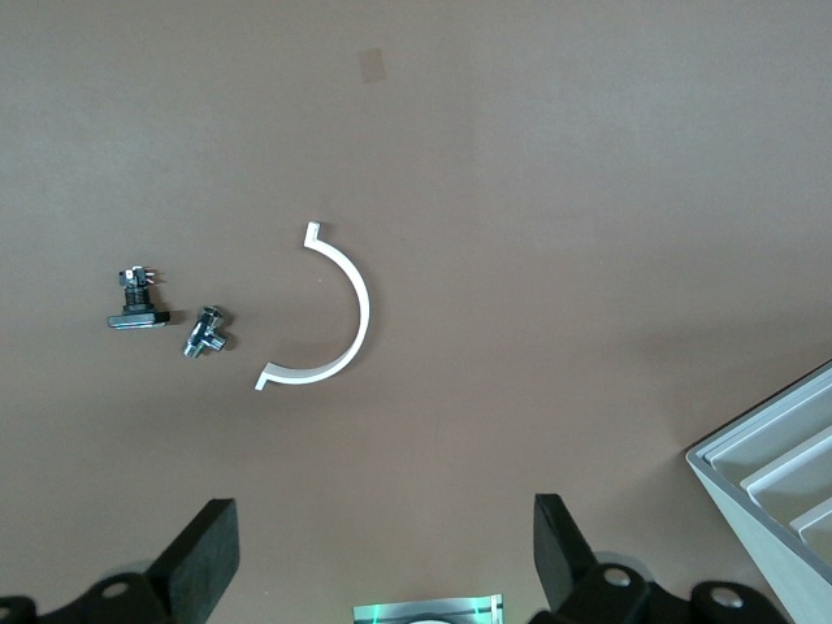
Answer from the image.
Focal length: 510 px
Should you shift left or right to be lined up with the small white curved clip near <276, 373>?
left

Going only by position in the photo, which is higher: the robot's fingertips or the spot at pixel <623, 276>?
the spot at pixel <623, 276>

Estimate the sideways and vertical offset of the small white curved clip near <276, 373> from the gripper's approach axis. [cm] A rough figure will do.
left 15, then down 3

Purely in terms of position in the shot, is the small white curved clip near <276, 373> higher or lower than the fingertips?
higher

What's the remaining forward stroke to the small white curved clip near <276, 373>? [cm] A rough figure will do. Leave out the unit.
39

